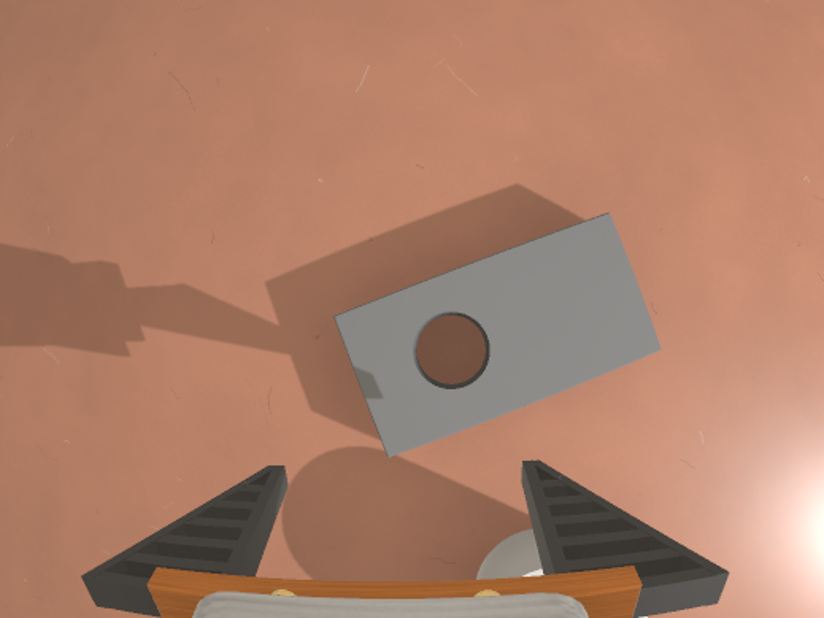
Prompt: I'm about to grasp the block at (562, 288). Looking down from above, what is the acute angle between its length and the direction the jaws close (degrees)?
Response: 19 deg

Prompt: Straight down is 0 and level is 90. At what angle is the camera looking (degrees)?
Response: 5 deg

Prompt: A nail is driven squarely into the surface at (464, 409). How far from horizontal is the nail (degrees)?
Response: 90 deg

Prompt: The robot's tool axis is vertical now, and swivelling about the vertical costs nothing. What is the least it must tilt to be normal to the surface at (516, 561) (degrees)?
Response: 85 deg

